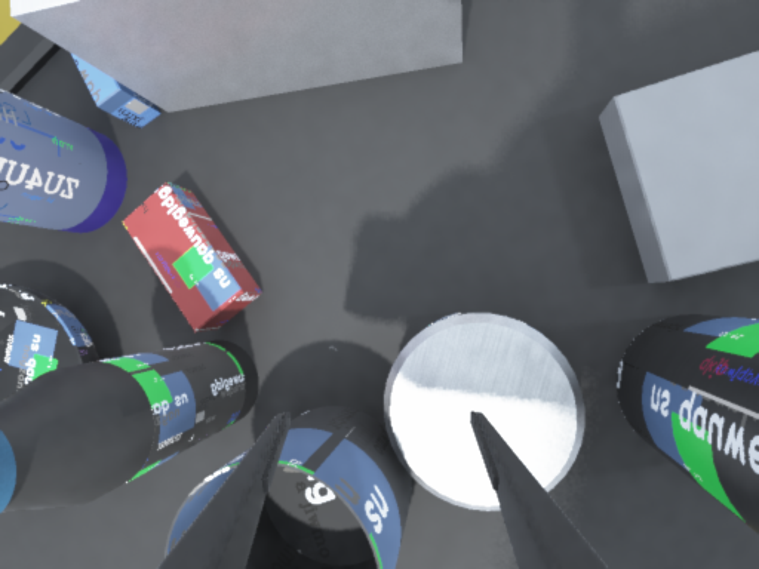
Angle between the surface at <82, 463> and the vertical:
22°
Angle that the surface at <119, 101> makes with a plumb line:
1°
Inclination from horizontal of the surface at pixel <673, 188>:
0°
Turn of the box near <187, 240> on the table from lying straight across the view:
53°
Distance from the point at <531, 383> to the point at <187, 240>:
0.181 m
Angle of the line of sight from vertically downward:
11°
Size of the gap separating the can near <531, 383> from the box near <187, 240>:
0.085 m
